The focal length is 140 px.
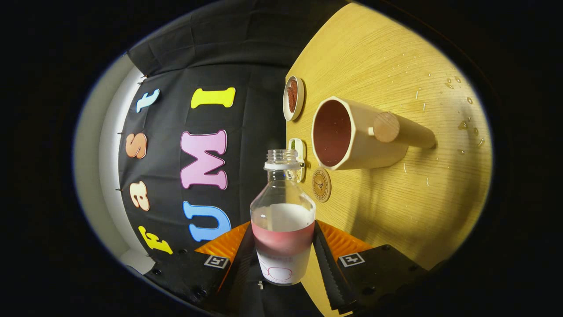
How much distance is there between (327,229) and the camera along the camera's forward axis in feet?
0.404

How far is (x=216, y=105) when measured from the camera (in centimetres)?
72.5

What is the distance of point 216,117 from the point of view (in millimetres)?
724

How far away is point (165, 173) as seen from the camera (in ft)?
2.072

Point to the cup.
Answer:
(352, 136)

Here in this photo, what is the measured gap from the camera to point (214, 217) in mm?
686

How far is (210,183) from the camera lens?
2.280 ft

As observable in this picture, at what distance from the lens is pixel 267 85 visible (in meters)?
0.803

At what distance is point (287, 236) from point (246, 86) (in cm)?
95.9

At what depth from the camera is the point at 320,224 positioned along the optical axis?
13.4 centimetres

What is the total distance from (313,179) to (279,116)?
55.4cm

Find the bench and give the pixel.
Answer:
(396, 57)

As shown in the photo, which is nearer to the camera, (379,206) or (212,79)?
(379,206)

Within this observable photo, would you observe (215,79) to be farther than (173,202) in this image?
Yes

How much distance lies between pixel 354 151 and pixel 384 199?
142 millimetres

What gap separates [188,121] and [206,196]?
51.8 centimetres

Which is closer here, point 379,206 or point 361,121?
point 361,121

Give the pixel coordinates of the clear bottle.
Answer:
(283, 220)

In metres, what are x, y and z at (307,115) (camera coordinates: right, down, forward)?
(0.070, -0.188, 0.458)

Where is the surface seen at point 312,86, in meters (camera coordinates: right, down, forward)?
(0.086, -0.295, 0.409)
